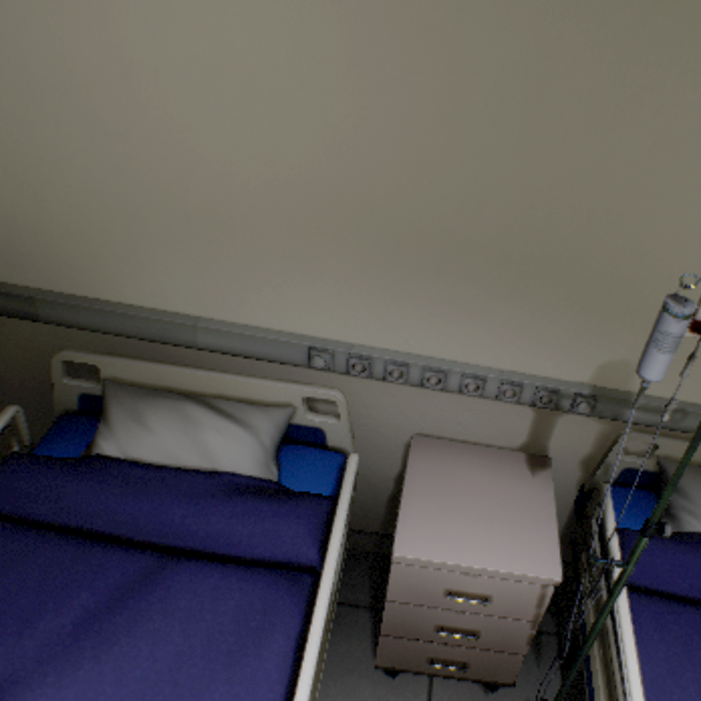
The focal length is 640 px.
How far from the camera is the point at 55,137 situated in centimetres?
202

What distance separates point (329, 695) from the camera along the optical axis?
2160 millimetres

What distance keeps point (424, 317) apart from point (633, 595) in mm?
1087

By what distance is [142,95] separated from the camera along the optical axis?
190 cm

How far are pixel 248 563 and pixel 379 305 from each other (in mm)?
871

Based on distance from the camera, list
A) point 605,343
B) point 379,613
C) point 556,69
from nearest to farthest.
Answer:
point 556,69, point 605,343, point 379,613

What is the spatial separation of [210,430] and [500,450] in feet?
3.21

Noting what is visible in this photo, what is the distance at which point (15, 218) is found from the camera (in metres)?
2.18

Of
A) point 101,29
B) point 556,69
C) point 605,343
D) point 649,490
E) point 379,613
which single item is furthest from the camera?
point 379,613

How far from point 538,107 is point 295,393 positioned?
114 centimetres

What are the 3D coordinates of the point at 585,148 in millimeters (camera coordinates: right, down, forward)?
(637, -538, 1714)

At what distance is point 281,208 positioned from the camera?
1.99 metres

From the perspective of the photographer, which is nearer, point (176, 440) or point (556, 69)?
point (556, 69)

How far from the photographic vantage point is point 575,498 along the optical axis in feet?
7.77

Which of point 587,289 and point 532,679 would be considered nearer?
point 587,289

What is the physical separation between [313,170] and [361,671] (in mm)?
1688

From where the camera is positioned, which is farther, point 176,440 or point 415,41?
point 176,440

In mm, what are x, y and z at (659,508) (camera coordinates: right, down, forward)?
(652, 332, 1241)

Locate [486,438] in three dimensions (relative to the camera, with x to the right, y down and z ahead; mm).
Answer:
(505, 325, 2290)

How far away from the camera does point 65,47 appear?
1.88 metres

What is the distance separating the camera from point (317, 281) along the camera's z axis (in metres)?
2.09

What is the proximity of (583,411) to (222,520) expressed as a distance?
1188 mm

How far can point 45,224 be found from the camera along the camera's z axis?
2174 mm
